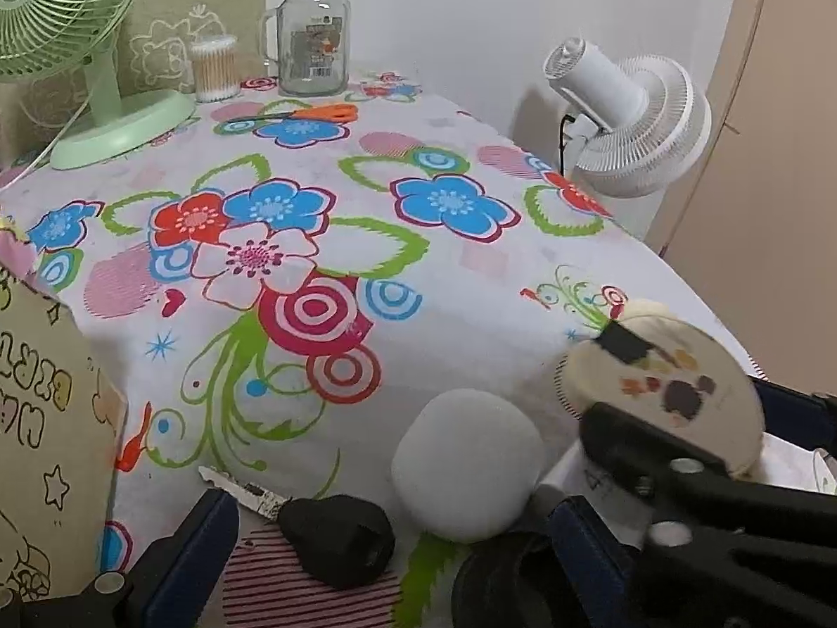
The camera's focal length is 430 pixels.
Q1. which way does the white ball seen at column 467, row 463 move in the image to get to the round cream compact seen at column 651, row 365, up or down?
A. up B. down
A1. A

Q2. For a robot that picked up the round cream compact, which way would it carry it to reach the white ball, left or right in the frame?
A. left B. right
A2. A

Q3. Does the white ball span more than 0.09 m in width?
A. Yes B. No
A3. B

